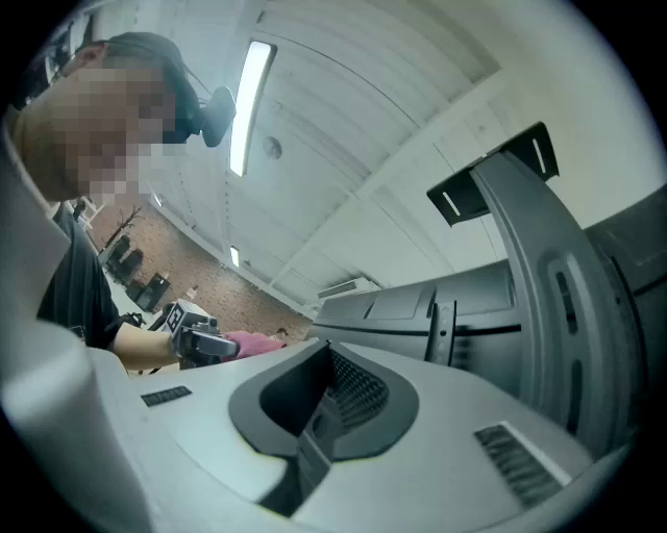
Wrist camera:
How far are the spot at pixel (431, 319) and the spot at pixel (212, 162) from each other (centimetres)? ~282 cm
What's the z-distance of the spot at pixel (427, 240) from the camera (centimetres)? ~154 cm
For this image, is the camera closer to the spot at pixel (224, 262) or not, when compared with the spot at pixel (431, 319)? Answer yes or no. no
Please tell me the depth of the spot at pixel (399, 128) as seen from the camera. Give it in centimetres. ~89 cm
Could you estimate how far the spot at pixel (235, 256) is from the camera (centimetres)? ~307 cm
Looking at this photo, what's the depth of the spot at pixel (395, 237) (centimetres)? ~169 cm
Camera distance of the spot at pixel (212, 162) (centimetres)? ~169 cm
